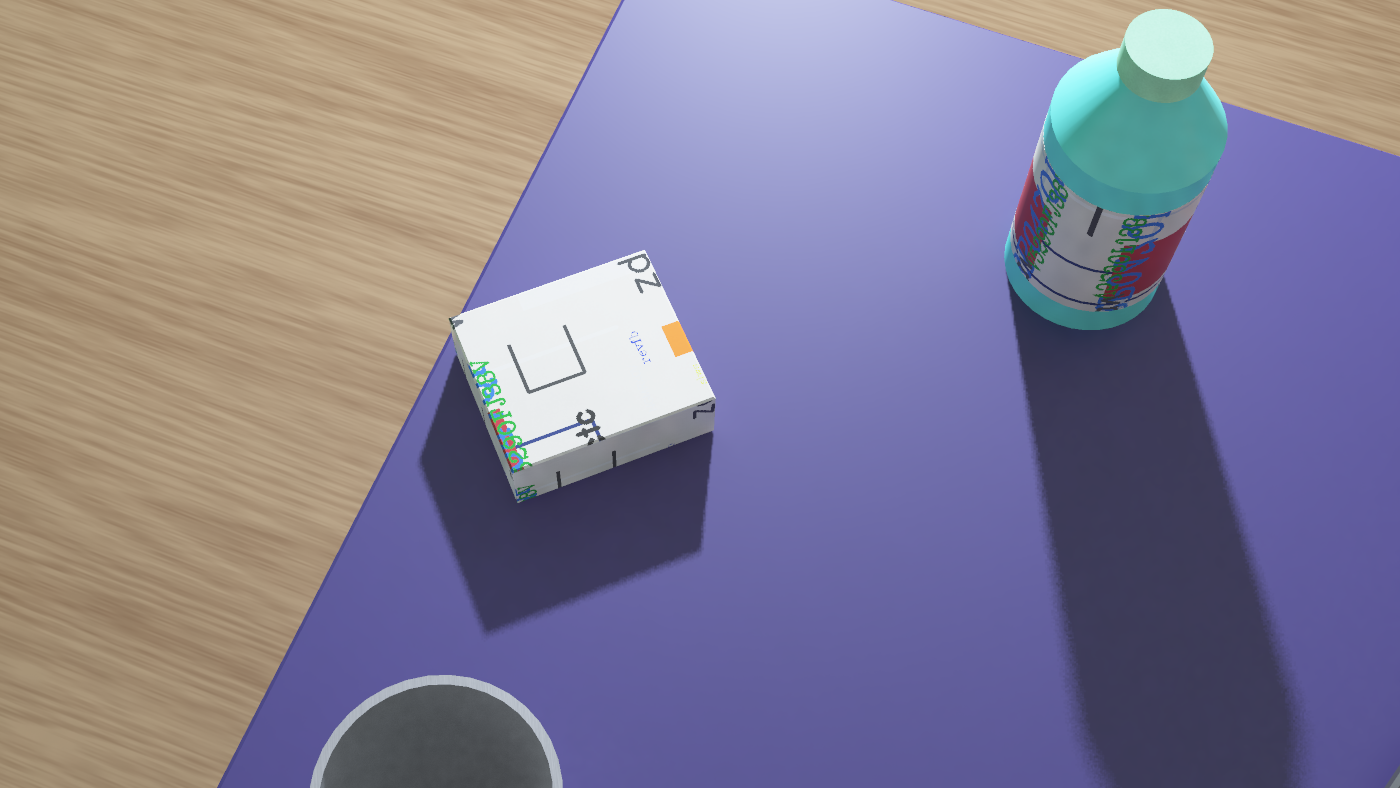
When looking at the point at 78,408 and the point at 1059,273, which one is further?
the point at 78,408

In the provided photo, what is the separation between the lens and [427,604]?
0.657m

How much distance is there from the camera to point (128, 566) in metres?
1.318

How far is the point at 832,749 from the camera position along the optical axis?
2.084ft

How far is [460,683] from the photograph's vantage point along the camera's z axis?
542 mm

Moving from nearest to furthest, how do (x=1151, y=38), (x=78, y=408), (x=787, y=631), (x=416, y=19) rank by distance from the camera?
(x=1151, y=38)
(x=787, y=631)
(x=78, y=408)
(x=416, y=19)

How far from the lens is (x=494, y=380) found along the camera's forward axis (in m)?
0.668

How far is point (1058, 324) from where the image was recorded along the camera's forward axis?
28.21 inches

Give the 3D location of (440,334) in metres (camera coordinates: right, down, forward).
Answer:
(-0.206, -0.047, 1.412)

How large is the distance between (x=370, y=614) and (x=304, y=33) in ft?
3.277

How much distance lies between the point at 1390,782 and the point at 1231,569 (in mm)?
93

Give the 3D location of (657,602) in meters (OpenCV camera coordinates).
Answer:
(-0.016, 0.077, 0.659)

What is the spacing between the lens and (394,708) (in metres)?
0.547

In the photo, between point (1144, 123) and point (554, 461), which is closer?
point (1144, 123)

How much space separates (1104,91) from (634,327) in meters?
0.194

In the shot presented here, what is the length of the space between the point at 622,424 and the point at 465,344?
6.9 centimetres

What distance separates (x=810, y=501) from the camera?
679 mm
